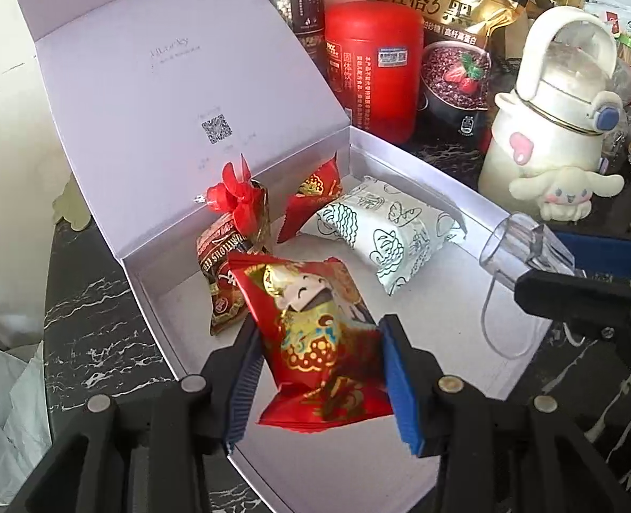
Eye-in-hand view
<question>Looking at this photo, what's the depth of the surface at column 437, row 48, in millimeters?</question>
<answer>295 millimeters</answer>
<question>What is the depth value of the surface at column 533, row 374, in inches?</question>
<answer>7.2 inches</answer>
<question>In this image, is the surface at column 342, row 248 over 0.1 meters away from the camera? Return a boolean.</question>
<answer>True</answer>
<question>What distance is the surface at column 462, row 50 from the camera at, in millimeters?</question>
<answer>276 millimeters</answer>
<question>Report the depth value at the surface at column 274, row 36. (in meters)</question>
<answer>0.246 meters</answer>
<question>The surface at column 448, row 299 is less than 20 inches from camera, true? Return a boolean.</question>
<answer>True</answer>
